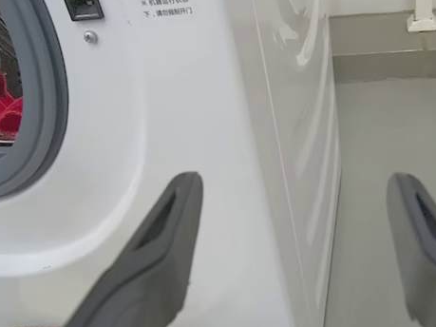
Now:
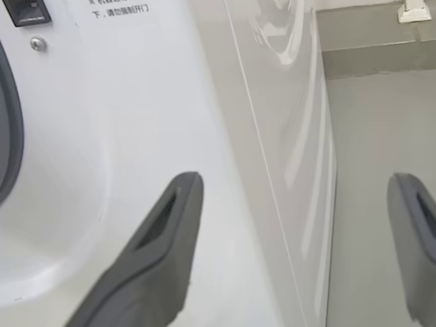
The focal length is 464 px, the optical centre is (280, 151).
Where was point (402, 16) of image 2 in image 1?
[411, 25]
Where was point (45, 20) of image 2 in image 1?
[98, 16]
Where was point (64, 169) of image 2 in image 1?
[100, 149]
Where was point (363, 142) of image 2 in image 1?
[368, 144]
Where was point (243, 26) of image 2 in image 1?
[267, 29]
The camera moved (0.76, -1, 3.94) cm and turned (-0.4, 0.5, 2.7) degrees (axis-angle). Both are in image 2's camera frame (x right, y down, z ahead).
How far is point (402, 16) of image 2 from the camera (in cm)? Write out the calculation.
Match in image 1: (411, 25)
Lens distortion: small
Without the rotation = (411, 25) rotated by (0.4, -0.5, -2.7) degrees = (401, 16)
Parallax in x = 401 − 402 = -1 px, too small to triangulate
Depth by eye ≈ 119.7 cm
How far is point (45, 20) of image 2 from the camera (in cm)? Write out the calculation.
Match in image 1: (98, 16)
Lens distortion: small
Without the rotation = (98, 16) rotated by (0.4, -0.5, -2.7) degrees = (87, 21)
Parallax in x = 87 − 45 = 42 px
Pixels from centre = 87 − 280 = -193 px
Depth = (focal length × move right − pixels from centre × move ahead) ÷ parallax = (464 × 0.76 − (-193) × 3.94) ÷ 42 = (352.64 − (-760.42)) ÷ 42 = 1113.06 ÷ 42 = 26.5 cm
